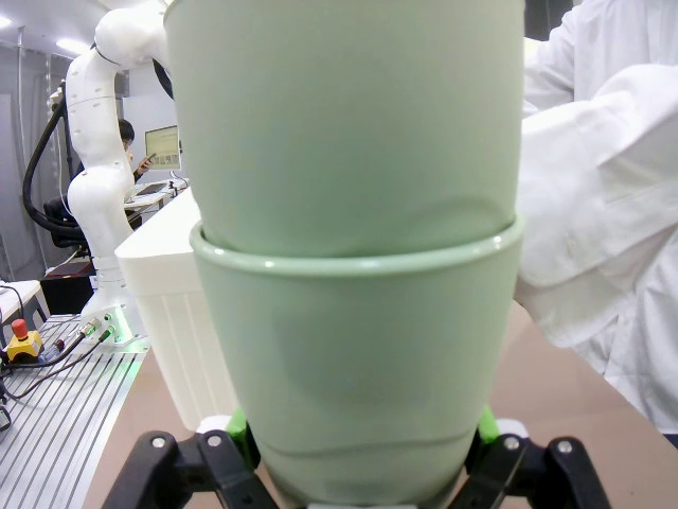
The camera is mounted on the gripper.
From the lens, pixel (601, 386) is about 383 millimetres away.
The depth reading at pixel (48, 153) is 3606 millimetres.
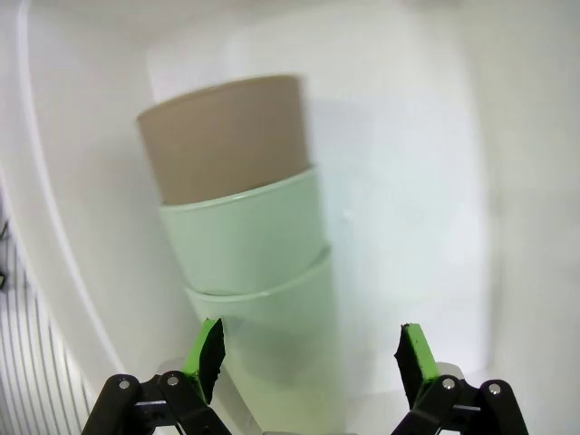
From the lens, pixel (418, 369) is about 100 millimetres away.
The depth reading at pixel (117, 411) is 73 millimetres.
